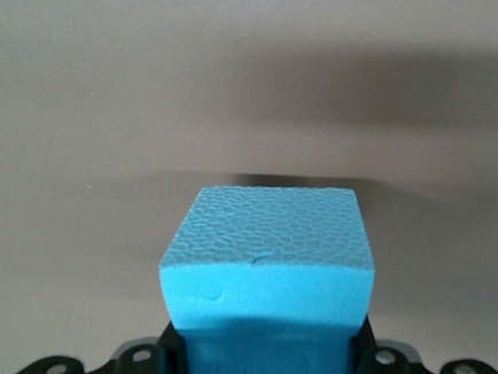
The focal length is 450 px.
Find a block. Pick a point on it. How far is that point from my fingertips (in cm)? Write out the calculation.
Where the fingertips would meet: pixel (276, 318), depth: about 16.4 cm
Block: pixel (269, 266), depth: about 12.2 cm
Ahead = object depth - fingertip depth = 12.2 - 16.4 = -4.2 cm
Right of the fingertips: about 0.1 cm
Down from the fingertips: about -3.0 cm
Distance = sqrt(ahead^2 + right^2 + down^2) = sqrt((-4.2)^2 + 0.1^2 + (-3.0)^2) = 5.2 cm
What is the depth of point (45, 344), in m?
0.253
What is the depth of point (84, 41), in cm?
18.8
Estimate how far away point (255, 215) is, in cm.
15.3
